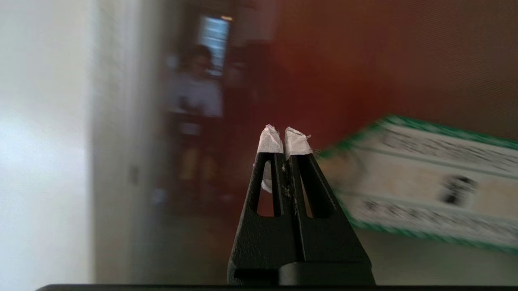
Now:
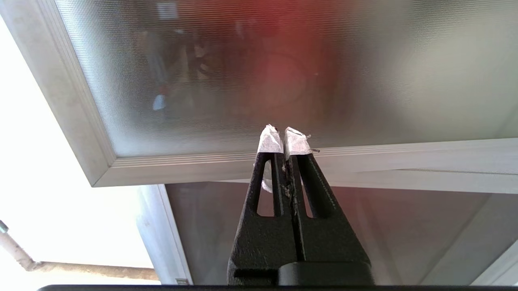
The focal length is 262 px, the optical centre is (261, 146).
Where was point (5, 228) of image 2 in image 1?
out of view
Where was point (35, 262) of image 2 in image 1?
out of view
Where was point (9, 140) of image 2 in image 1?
[21, 253]
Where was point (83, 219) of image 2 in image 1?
out of view
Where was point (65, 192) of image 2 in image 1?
out of view
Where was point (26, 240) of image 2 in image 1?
out of view
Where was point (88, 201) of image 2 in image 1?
out of view
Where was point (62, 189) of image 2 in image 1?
out of view
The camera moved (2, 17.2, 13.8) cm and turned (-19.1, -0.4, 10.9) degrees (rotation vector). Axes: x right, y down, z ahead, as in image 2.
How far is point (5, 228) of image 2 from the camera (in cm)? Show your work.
In image 1: out of view, so can't triangulate
Depth ≈ 84.4 cm
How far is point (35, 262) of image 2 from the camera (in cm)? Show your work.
In image 1: out of view, so can't triangulate
Depth ≈ 96.5 cm
